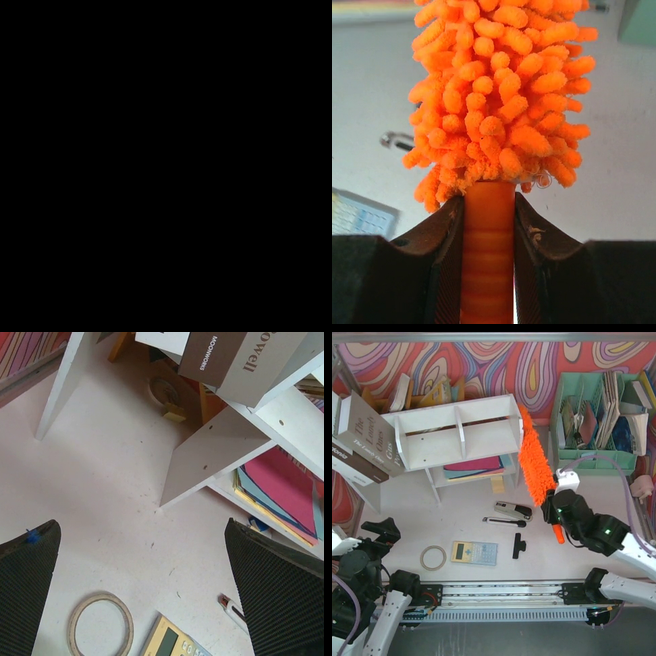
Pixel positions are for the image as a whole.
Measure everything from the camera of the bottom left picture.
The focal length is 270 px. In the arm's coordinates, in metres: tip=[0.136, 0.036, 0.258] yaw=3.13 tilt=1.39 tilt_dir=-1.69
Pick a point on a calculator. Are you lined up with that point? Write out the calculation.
Calculator: pixel (175, 643)
Spot straight below the gripper: (41, 585)
Offset right in the picture ≈ 0.202 m
Offset up in the picture ≈ -0.069 m
Picture right, in the arm's axes = (cos(yaw), sin(yaw)) = (cos(3.13), sin(3.13)) = (-1.000, 0.012)
Picture up, in the arm's axes = (-sin(yaw), cos(yaw)) = (-0.012, -1.000)
Move = offset right × picture right + offset up × picture up = 0.202 × (-1.000, 0.012) + (-0.069) × (-0.012, -1.000) = (-0.201, 0.071) m
Goal = tip + move = (0.136, 0.036) + (-0.201, 0.071) = (-0.065, 0.107) m
Distance to move = √((-0.201)² + 0.071²) = 0.213 m
Lined up (within 0.02 m)? 0.213 ≥ 0.02, so no
